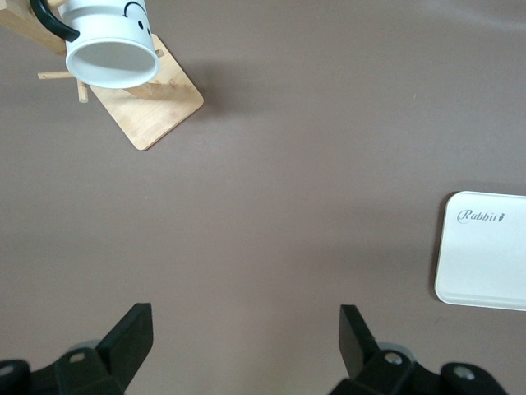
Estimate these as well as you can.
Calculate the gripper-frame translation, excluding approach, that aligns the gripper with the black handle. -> left: 7.3 in / up: 8.4 in
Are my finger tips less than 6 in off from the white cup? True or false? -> false
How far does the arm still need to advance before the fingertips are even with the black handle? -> 5.3 in
